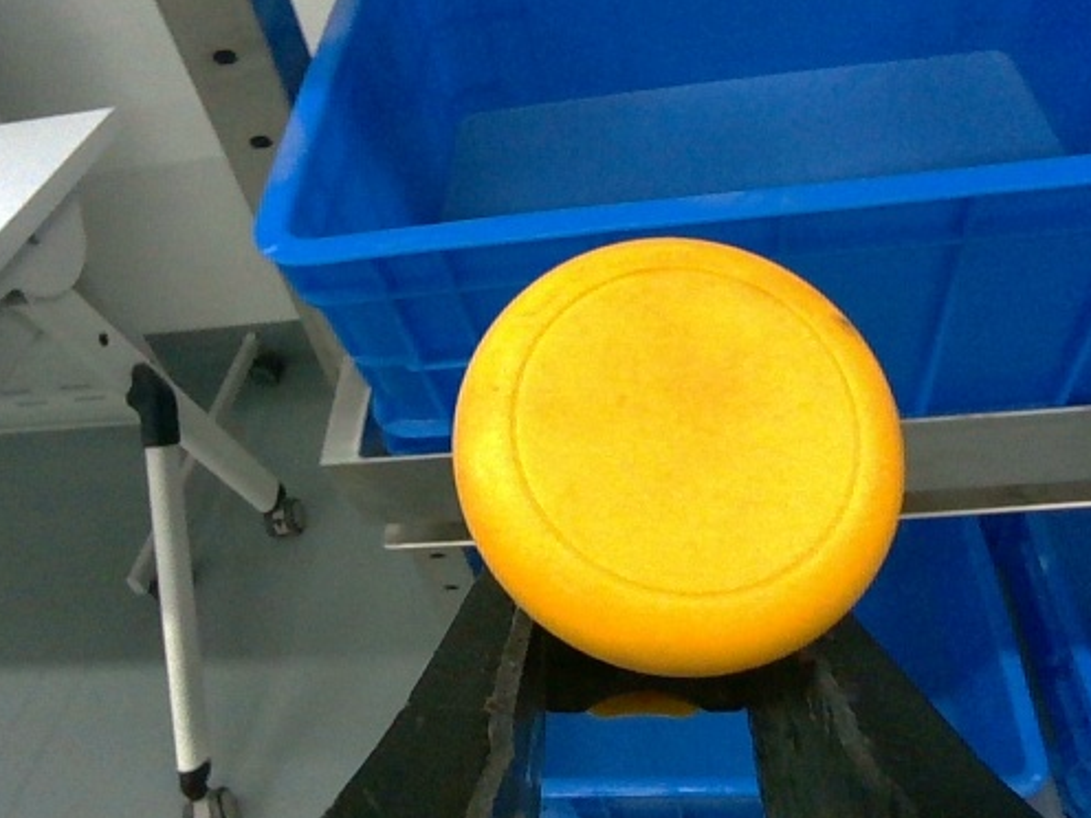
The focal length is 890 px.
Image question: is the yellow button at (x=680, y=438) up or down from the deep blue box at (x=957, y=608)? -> Up.
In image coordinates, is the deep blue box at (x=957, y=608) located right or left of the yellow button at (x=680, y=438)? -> Right.
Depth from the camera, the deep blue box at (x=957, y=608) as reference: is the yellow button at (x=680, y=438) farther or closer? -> Closer.
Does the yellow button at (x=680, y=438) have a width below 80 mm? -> Yep.
